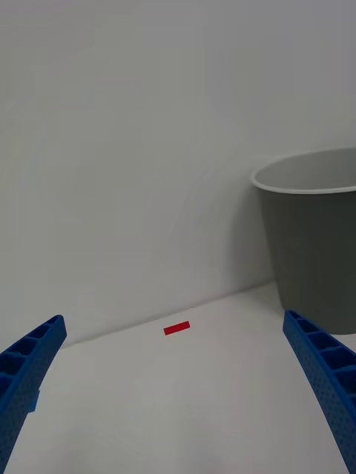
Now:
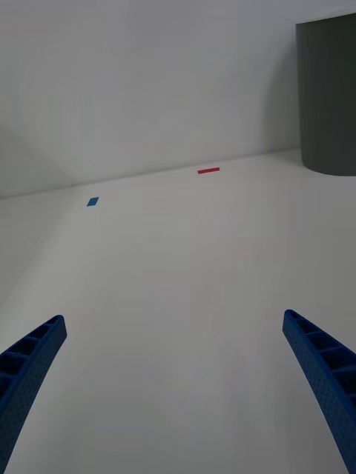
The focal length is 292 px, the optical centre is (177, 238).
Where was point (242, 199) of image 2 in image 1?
[231, 390]
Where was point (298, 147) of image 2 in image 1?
[269, 280]
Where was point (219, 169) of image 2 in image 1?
[188, 324]
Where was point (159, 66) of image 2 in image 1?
[104, 226]
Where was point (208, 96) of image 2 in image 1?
[165, 248]
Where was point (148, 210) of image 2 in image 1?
[110, 422]
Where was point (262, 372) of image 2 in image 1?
out of view
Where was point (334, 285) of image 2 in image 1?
out of view
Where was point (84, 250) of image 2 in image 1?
out of view
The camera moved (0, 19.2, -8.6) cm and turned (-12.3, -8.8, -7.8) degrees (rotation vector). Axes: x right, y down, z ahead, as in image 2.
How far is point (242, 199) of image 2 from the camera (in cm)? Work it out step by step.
Match in image 1: (231, 390)
Lens distortion: small
Without the rotation = (231, 390) rotated by (12.3, 8.8, 7.8) degrees = (256, 329)
Disparity in y = 329 - 199 = 130 px
Pixels from centre = 329 - 238 = 91 px
Depth = (focal length · move down - pixels from centre · move ahead) / disparity = (292 · 19.2 - 91 · (-8.6)) / 130 = (5606.4 - (-782.6)) / 130 = 6389 / 130 = 49.1 cm
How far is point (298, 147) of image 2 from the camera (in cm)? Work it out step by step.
Match in image 1: (269, 280)
Lens distortion: small
Without the rotation = (269, 280) rotated by (12.3, 8.8, 7.8) degrees = (317, 234)
Disparity in y = 234 - 147 = 87 px
Pixels from centre = 234 - 238 = -4 px
Depth = (focal length · move down - pixels from centre · move ahead) / disparity = (292 · 19.2 - (-4) · (-8.6)) / 87 = (5606.4 - 34.4) / 87 = 5572 / 87 = 64.0 cm
